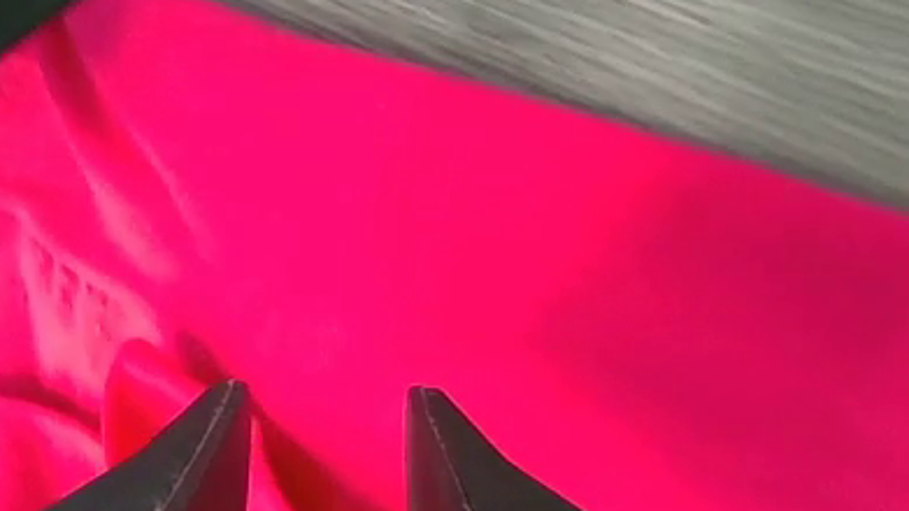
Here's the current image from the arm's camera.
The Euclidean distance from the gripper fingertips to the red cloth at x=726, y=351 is 2.8 inches.
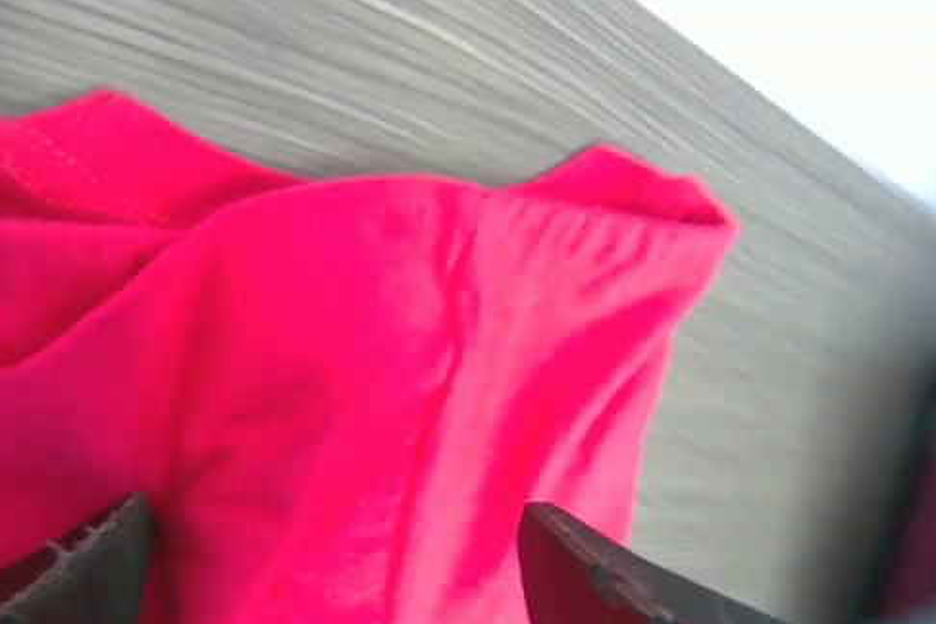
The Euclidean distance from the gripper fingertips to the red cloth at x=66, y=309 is 2.5 inches.
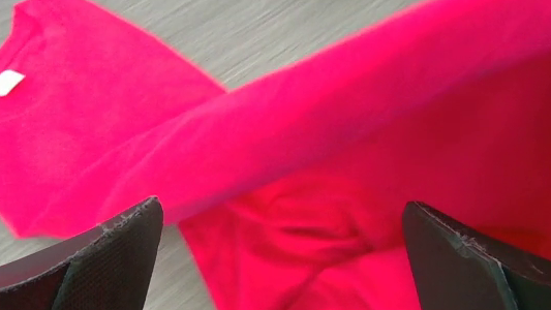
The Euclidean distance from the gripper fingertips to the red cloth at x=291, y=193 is 6.7 inches.
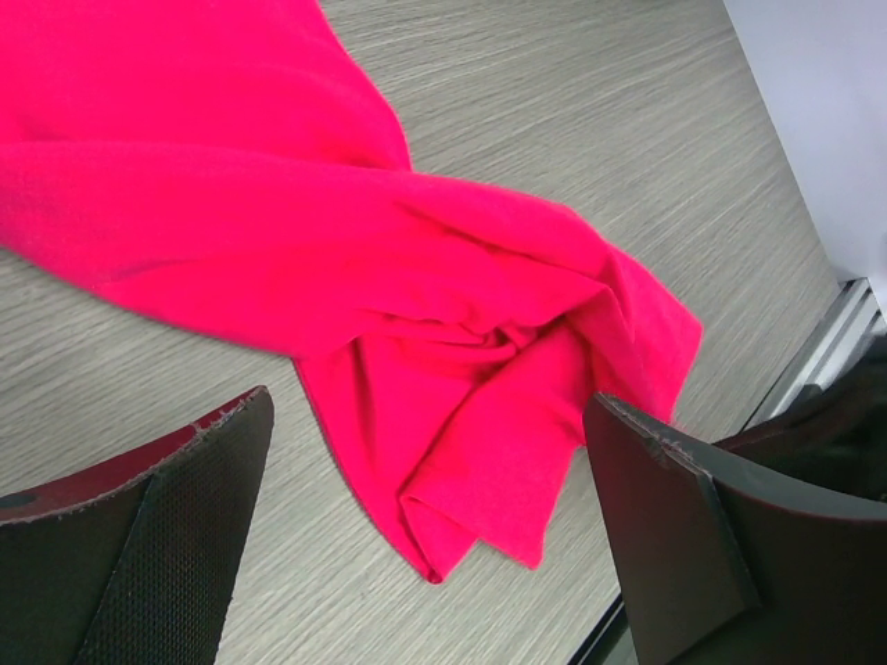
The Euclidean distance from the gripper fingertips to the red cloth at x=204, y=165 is 5.5 inches.
